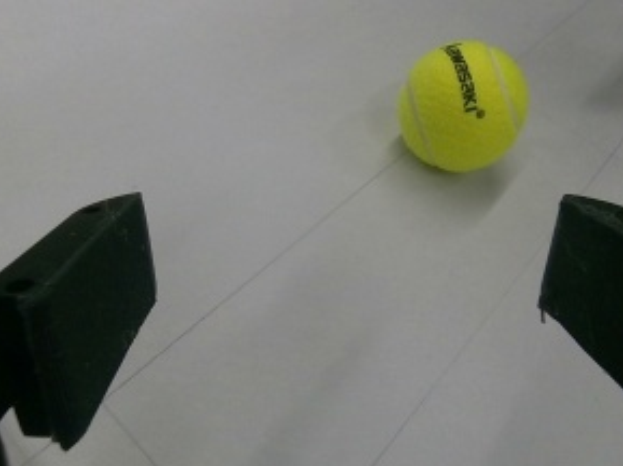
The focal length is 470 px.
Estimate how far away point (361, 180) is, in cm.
26.0
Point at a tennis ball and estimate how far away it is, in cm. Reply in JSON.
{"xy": [462, 100], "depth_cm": 22.1}
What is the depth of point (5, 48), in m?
0.291
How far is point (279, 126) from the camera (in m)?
0.277
